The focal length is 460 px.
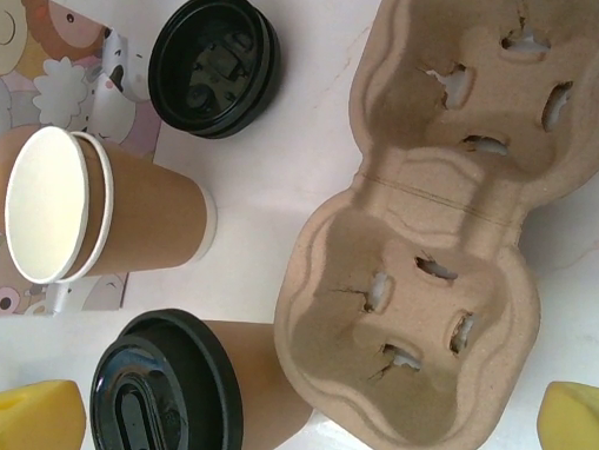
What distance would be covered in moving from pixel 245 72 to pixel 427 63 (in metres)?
0.129

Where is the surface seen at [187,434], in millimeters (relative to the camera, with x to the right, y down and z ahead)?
(-43, 81, 175)

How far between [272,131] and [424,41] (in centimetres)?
12.2

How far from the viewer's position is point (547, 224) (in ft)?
0.665

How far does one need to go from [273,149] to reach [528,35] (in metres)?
0.156

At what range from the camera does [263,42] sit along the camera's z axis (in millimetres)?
274

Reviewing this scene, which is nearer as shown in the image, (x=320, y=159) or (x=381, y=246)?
(x=381, y=246)

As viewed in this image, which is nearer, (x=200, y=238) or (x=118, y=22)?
(x=200, y=238)

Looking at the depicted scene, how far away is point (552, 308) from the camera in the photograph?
19.8 cm

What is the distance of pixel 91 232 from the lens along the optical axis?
0.241m

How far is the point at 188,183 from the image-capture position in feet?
1.030

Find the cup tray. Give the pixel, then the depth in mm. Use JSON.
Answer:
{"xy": [448, 229], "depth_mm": 178}

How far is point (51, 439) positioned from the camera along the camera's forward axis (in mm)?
84

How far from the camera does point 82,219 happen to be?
235mm

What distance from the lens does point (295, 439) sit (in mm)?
269

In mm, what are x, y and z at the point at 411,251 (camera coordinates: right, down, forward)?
(55, 13, 228)

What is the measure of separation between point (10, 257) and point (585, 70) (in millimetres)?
323

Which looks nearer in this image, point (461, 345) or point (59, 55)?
point (461, 345)
